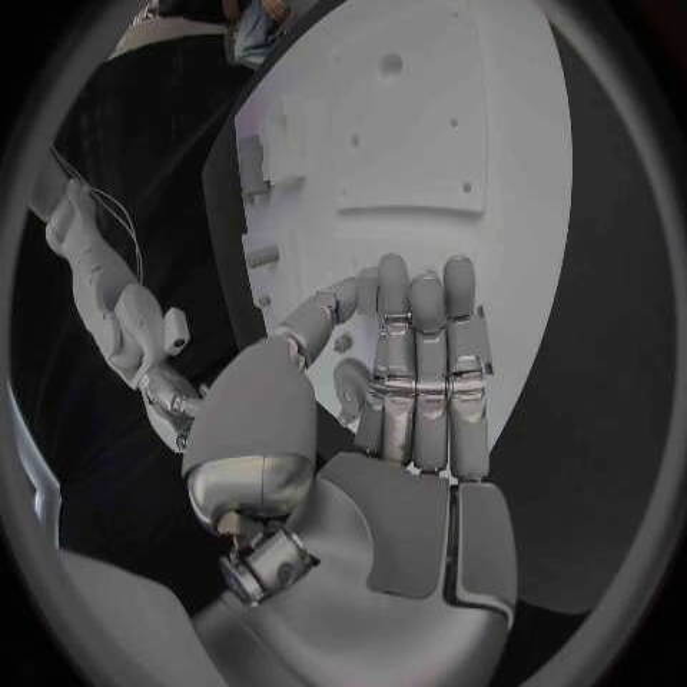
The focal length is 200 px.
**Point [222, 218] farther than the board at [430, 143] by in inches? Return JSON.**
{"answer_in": 11.2}

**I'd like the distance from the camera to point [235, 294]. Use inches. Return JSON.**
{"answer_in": 18.0}

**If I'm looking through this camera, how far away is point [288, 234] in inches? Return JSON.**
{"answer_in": 7.5}

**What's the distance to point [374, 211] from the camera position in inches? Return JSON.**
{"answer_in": 5.3}

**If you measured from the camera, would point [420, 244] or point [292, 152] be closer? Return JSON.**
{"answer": "point [420, 244]"}

